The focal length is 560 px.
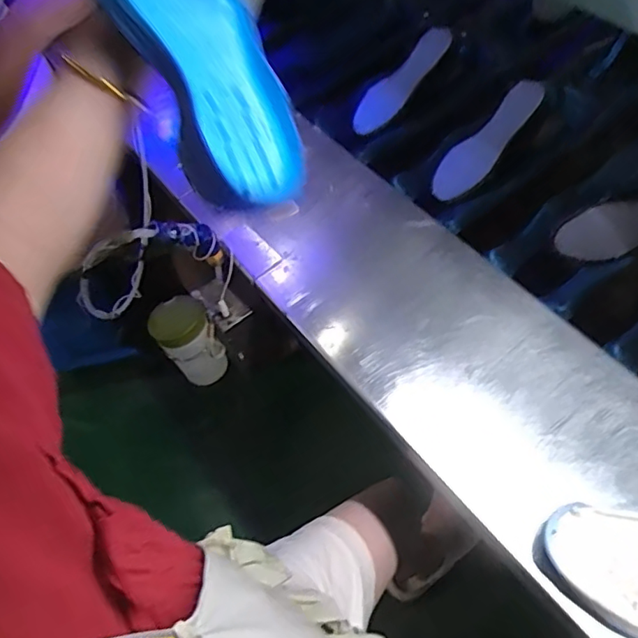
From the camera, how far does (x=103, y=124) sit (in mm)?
367

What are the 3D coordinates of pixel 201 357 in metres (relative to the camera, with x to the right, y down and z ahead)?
(-0.165, 0.054, 0.780)

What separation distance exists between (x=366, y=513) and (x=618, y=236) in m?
0.486

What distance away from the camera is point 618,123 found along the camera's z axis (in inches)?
36.04

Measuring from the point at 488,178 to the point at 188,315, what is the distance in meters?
0.470

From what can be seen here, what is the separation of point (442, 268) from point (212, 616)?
0.536 metres

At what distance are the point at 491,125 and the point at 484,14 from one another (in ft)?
1.737

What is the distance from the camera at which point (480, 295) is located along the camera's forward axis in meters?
0.676

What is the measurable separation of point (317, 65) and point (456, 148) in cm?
43.0

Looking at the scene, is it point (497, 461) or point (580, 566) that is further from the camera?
point (497, 461)

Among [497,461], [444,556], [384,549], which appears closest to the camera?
[497,461]

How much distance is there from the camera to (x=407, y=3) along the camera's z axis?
1.100 metres

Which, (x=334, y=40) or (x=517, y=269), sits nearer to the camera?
(x=517, y=269)

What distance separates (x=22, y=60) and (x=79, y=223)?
51.2 cm

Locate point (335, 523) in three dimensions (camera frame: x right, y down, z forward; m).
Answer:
(0.020, 0.254, 0.692)

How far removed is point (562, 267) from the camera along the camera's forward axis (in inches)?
29.27

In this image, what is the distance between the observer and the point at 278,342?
1292 millimetres

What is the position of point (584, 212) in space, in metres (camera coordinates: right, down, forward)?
(0.341, -0.137, 0.716)

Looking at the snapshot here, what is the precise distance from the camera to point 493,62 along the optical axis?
3.125ft

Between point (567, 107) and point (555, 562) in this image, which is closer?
point (555, 562)

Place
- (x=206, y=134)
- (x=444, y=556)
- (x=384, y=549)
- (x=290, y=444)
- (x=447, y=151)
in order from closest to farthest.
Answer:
(x=206, y=134) → (x=384, y=549) → (x=447, y=151) → (x=444, y=556) → (x=290, y=444)

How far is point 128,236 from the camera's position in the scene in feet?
1.978

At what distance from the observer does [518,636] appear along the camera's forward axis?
1.042 m
